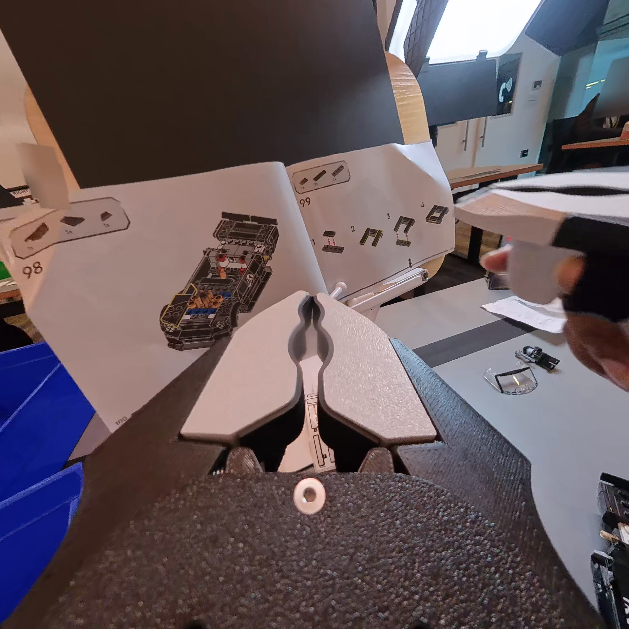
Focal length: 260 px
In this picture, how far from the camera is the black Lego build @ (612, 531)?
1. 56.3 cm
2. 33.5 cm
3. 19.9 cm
3
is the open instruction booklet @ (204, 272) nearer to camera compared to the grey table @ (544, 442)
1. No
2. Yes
2
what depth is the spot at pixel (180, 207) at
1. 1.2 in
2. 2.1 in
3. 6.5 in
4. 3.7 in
3
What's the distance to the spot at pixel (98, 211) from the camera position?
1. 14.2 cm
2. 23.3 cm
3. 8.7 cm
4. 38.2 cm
1
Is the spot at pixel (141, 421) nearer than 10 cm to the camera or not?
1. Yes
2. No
1
